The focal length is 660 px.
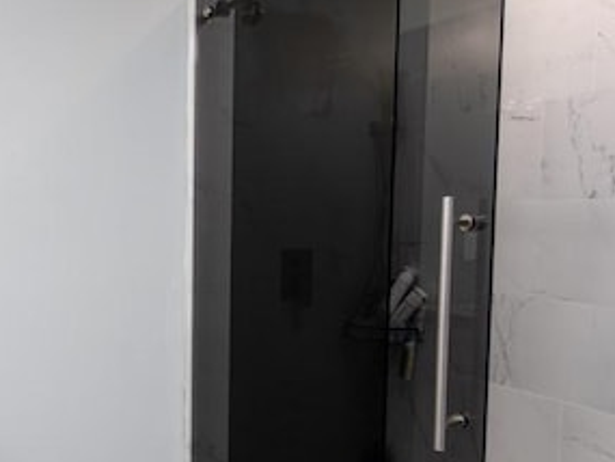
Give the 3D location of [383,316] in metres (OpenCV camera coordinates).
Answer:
(0.18, 0.21, 1.69)

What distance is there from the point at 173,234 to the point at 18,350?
0.63m

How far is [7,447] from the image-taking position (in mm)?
1887

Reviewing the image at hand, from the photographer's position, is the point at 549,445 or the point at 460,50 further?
the point at 549,445

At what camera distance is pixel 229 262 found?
2164 millimetres

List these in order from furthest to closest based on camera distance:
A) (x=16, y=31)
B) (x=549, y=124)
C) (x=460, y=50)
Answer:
(x=549, y=124)
(x=16, y=31)
(x=460, y=50)

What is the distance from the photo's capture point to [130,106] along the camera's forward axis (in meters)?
2.09

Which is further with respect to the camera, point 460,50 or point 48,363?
point 48,363

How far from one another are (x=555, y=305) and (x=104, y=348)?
1416mm

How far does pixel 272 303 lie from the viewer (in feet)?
6.70

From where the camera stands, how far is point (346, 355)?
1.78m

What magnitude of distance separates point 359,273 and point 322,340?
24 centimetres

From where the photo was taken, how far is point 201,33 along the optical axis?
220 centimetres

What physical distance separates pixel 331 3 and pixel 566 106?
0.84 m

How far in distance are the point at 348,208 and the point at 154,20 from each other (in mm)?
939

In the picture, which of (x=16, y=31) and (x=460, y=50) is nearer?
(x=460, y=50)

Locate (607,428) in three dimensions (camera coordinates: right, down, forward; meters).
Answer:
(0.83, 0.57, 2.04)

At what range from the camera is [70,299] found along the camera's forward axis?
1.99 meters

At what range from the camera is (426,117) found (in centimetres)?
164

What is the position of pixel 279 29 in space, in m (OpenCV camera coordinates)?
(-0.09, -0.59, 1.99)

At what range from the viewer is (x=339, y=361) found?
5.92 ft

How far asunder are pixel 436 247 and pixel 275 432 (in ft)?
2.69

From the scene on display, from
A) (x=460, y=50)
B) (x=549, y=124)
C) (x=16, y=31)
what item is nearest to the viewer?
(x=460, y=50)
